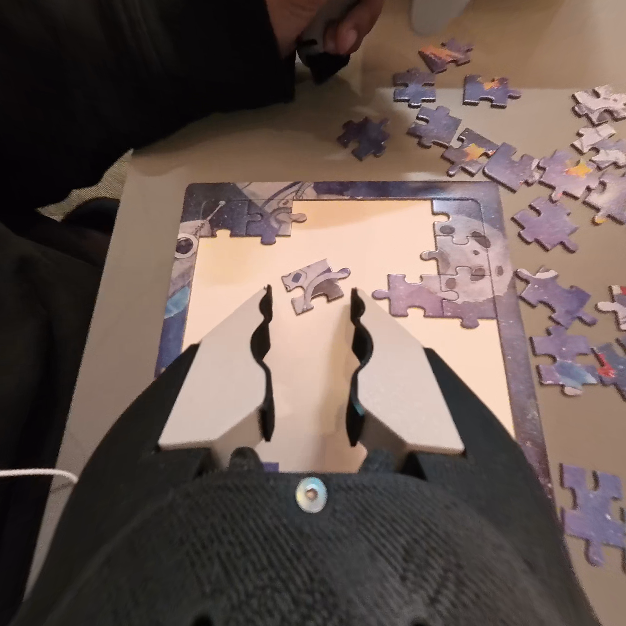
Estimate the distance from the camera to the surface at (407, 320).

About 158 mm.

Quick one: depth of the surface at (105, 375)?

About 156 mm.

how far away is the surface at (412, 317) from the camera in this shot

About 159 mm.

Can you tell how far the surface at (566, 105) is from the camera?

About 194 mm.

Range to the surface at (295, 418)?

About 146 mm.

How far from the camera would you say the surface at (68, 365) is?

About 164 mm.

